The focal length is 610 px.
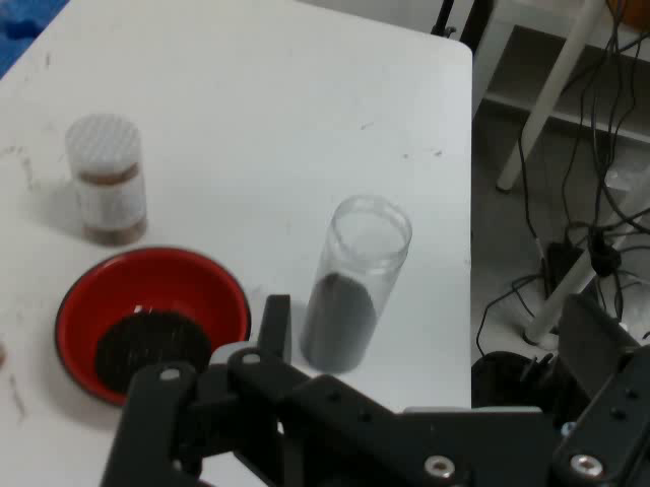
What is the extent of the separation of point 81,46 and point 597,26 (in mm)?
1012

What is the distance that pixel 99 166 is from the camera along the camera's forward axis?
0.538 m

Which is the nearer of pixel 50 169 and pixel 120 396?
pixel 120 396

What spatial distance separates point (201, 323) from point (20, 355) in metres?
0.154

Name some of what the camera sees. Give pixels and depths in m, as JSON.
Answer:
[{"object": "red bowl", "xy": [152, 326], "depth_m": 0.554}]

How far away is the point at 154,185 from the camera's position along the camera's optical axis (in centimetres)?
68.4

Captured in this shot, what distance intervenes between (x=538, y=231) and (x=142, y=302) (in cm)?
114.8

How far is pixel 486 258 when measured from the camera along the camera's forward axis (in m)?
1.430

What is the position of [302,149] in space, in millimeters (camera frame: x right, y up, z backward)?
(-29, 116, -761)

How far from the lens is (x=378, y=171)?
0.757 meters

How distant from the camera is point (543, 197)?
1.570 meters

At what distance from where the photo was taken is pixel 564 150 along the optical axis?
1703 millimetres

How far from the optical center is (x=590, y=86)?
1509mm

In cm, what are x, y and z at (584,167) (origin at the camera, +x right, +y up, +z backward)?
(69.7, 20.2, -167.0)

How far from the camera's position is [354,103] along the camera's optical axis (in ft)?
2.736

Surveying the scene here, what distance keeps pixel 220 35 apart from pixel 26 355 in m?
0.536

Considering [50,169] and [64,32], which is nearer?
[50,169]

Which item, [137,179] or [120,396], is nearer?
[120,396]
